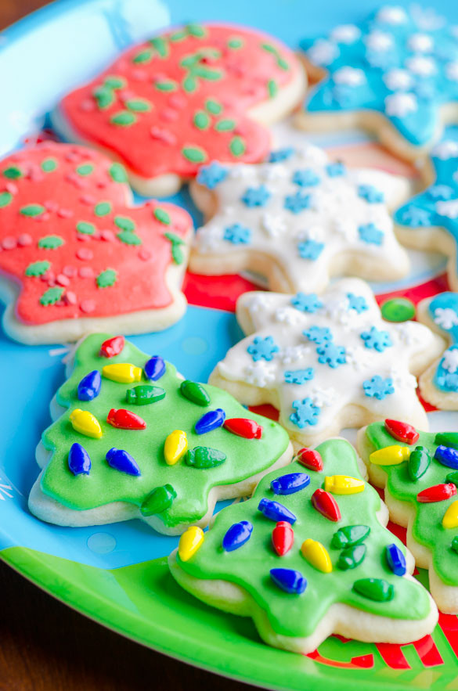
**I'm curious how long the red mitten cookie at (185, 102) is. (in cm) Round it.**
9

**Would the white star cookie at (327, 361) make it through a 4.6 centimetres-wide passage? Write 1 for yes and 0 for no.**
0

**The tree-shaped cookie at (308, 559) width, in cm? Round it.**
7

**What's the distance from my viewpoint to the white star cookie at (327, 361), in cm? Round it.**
38

